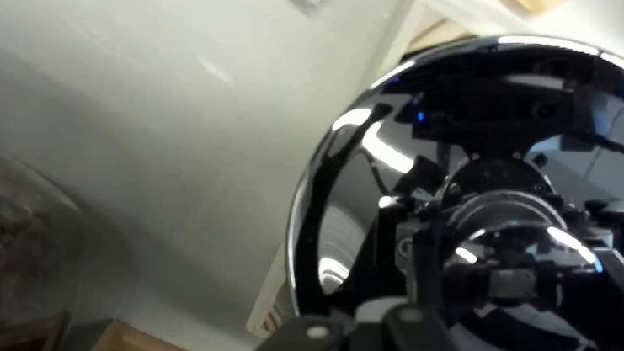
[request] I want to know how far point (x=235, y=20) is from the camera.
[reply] 24.1 centimetres from the camera.
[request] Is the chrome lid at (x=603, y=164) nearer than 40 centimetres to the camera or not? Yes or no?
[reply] Yes
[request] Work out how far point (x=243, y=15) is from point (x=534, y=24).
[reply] ~10.7 centimetres
